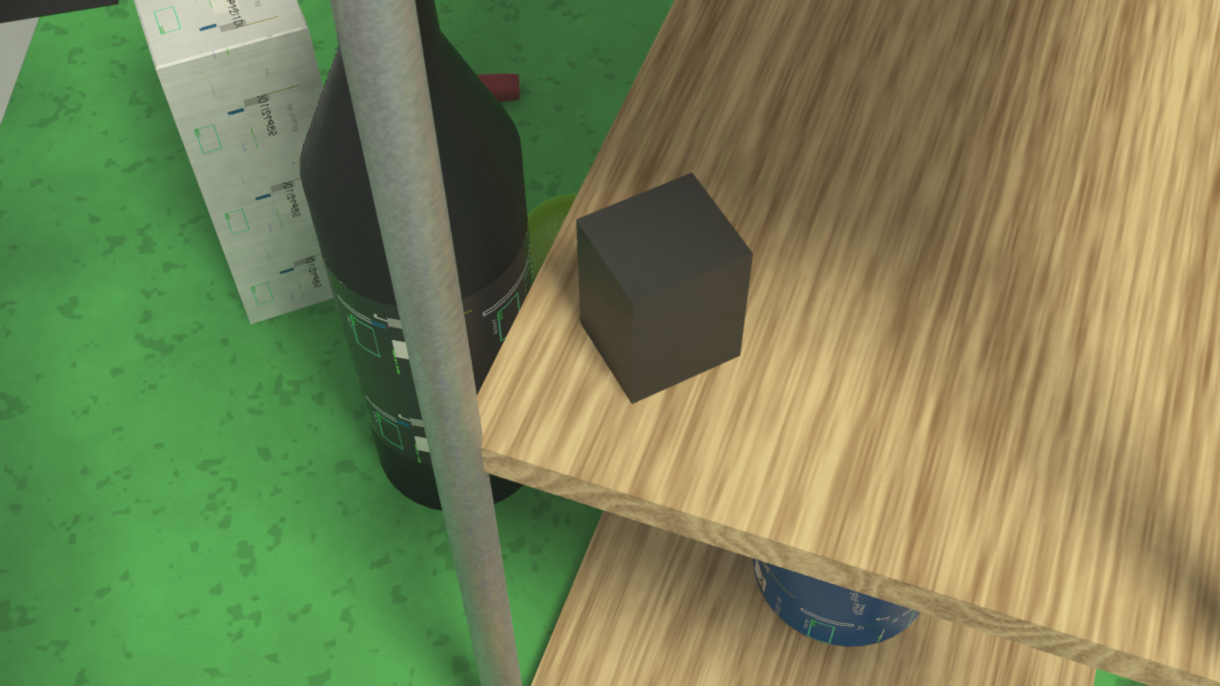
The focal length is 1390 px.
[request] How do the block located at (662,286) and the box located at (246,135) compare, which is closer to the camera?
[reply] The block.
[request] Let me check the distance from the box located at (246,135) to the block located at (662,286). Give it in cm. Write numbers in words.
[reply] Thirty centimetres.
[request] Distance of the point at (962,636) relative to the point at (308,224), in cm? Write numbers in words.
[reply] Thirty-three centimetres.
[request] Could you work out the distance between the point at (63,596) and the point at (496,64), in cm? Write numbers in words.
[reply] Thirty-six centimetres.
